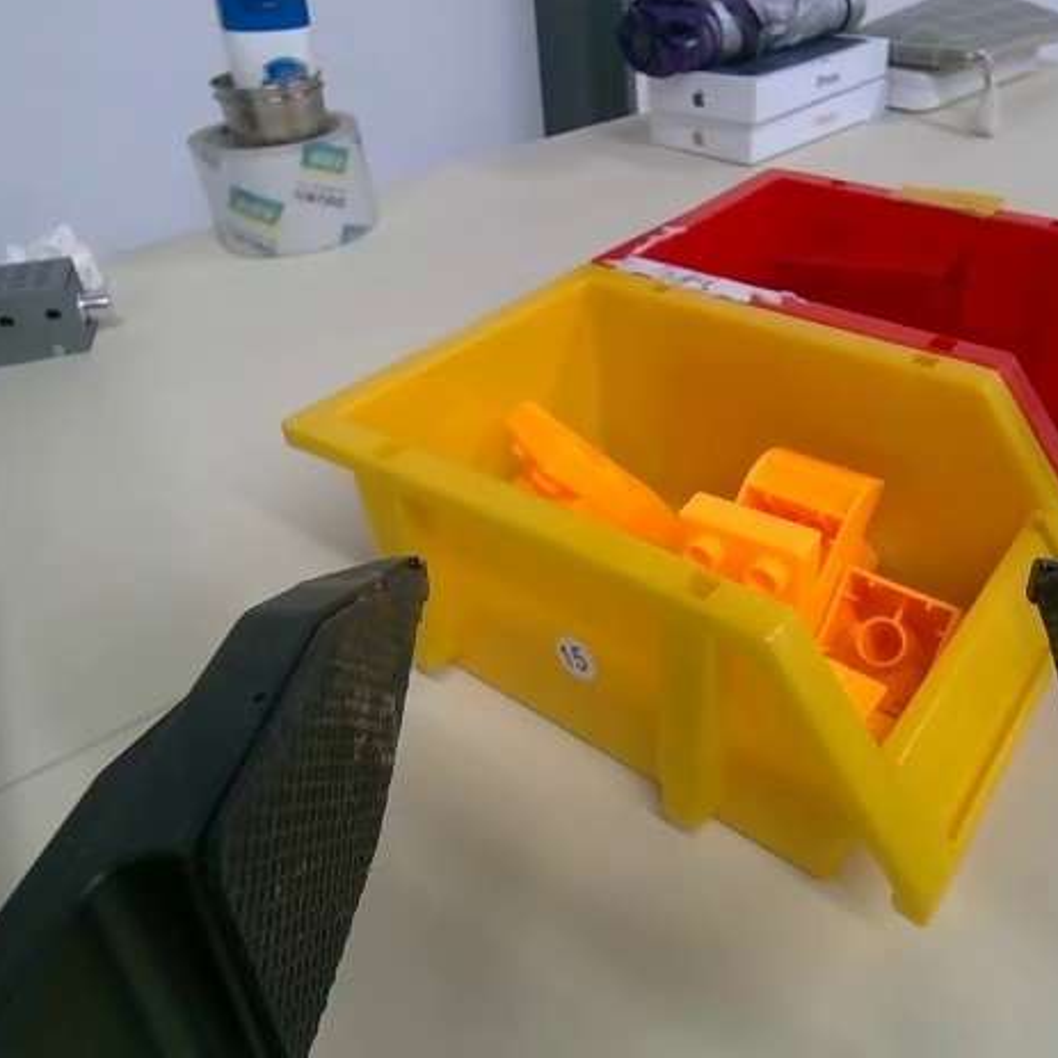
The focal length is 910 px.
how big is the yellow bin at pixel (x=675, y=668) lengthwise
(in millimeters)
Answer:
179 millimeters.
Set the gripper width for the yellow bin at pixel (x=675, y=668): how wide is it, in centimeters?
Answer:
12.5 centimeters.
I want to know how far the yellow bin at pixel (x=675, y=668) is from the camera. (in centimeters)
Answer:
17.5 centimeters.
